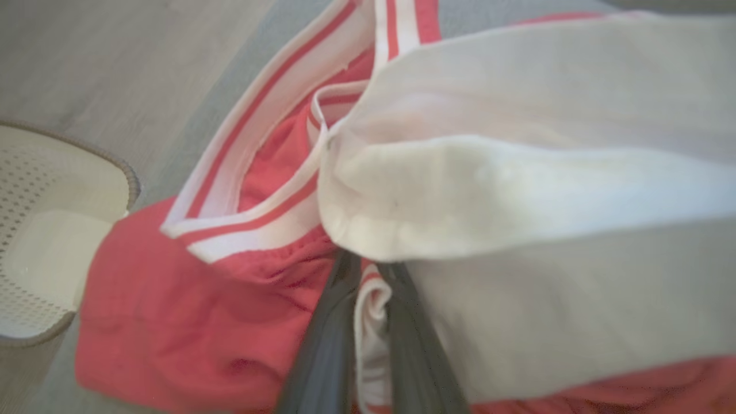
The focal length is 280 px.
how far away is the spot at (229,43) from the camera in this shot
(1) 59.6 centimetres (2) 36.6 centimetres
(1) 59.6 centimetres
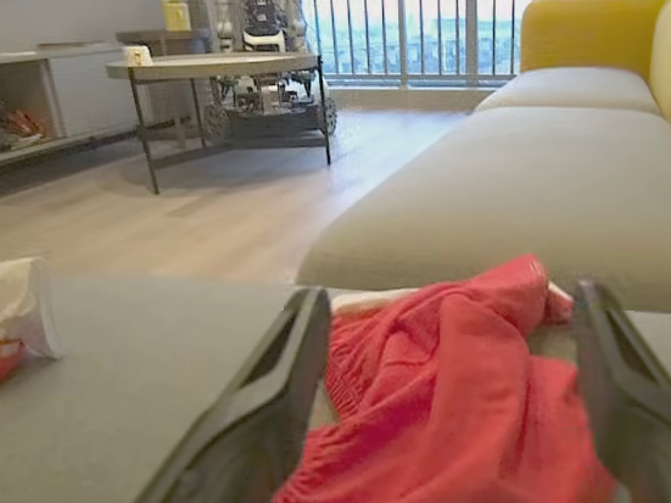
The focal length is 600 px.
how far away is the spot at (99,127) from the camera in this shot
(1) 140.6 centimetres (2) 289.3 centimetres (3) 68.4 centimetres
(2) 289.3 centimetres
